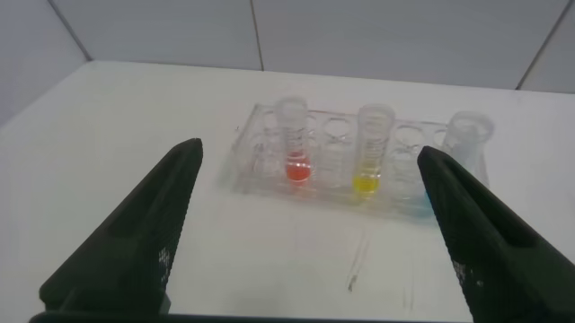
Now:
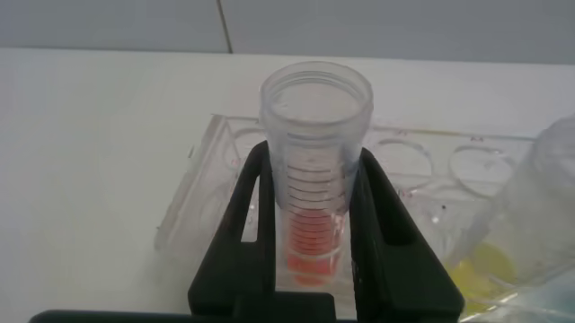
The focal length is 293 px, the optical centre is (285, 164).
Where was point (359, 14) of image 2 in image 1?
[340, 51]
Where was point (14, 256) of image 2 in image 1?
[144, 176]
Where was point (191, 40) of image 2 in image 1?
[235, 63]
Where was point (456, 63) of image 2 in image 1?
[402, 82]
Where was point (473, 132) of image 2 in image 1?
[400, 124]
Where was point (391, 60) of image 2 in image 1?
[361, 79]
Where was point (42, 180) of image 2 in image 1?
[152, 141]
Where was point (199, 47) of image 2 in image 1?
[240, 67]
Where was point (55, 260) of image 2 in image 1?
hidden
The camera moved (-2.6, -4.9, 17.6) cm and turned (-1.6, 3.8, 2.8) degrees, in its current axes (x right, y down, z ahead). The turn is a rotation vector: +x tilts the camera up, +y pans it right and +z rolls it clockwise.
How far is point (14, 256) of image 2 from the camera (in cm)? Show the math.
Match in image 1: (144, 176)
Lens distortion: small
Corrected for the turn = (144, 176) rotated by (1.6, -3.8, -2.8) degrees = (120, 176)
Disparity in x = 120 − 14 = 106 px
Pixels from centre = 120 − 285 = -165 px
Depth = (focal length × move right − pixels from centre × move ahead) / disparity = (293 × (-2.6) − (-165) × 17.6) / 106 = (-761.8 − (-2904)) / 106 = 2142.2 / 106 = 20.2 cm
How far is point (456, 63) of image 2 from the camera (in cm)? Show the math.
Match in image 1: (402, 82)
Lens distortion: small
Corrected for the turn = (402, 82) rotated by (1.6, -3.8, -2.8) degrees = (377, 70)
Disparity in x = 377 − 456 = -79 px
Pixels from centre = 377 − 285 = 92 px
Depth = (focal length × move right − pixels from centre × move ahead) / disparity = (293 × (-2.6) − 92 × 17.6) / (-79) = (-761.8 − 1619.2) / (-79) = -2381 / (-79) = 30.1 cm
